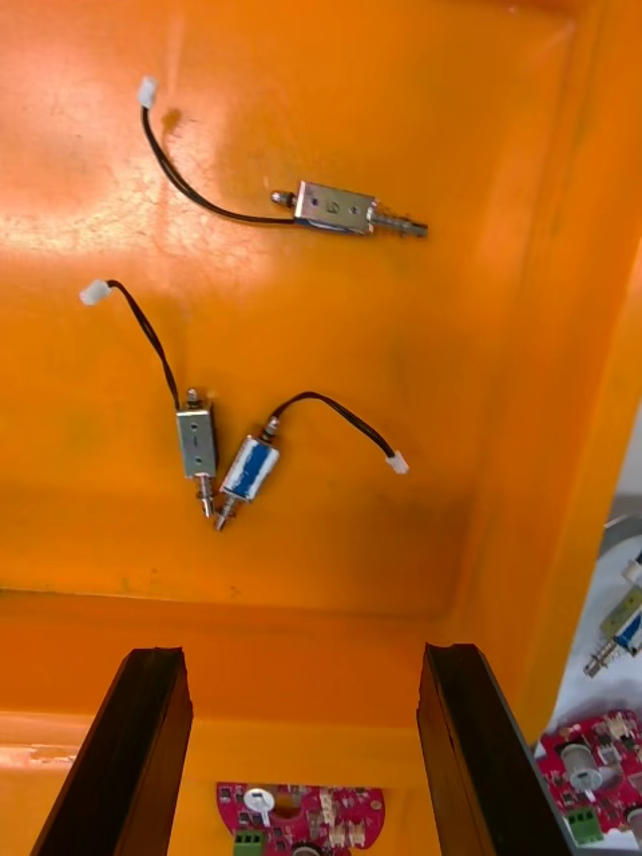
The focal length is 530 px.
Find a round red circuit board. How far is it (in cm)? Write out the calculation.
Location: (301, 815)
Edge pixels: (221, 818), (384, 823)
Size in the image = √((384 − 221)² + (823 − 818)²) = 163 px
Actual size ≈ 9.0 cm
Depth = focal length × actual size / size in the image = 530 × 9.0 / 163 = 29.3 cm
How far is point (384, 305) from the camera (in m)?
0.22
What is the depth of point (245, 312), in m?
0.22
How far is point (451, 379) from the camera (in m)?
0.23
